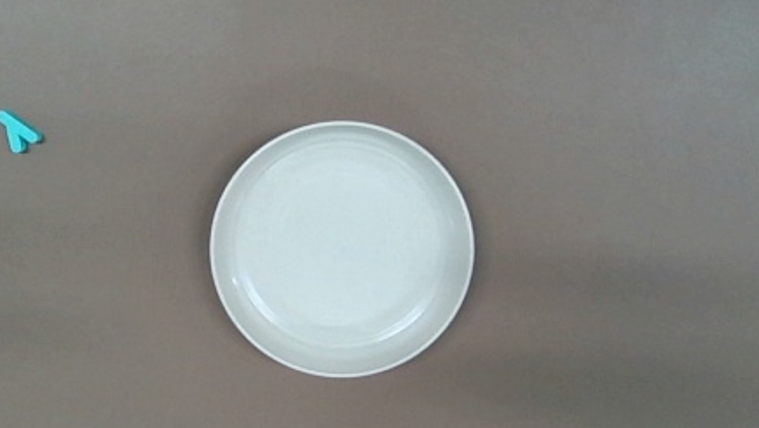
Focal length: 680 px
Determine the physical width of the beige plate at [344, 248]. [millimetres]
200 mm
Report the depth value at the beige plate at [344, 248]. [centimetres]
52.8 cm
